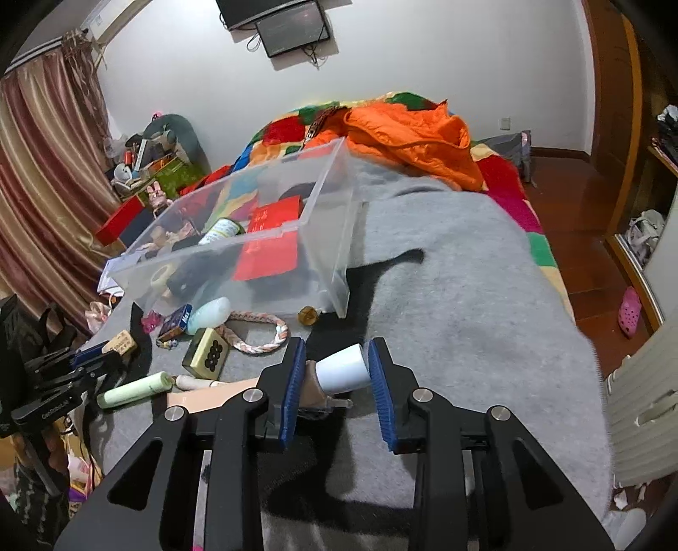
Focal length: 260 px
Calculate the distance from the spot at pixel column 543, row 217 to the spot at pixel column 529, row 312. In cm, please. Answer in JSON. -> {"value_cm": 137}
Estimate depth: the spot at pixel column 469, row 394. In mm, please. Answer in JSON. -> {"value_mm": 115}
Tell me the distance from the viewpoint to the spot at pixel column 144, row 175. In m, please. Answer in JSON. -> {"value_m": 1.36}
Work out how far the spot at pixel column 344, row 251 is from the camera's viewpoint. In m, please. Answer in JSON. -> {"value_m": 0.20}
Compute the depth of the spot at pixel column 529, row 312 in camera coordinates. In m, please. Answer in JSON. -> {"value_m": 0.13}
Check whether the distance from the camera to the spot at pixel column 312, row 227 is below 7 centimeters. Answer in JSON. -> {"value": false}
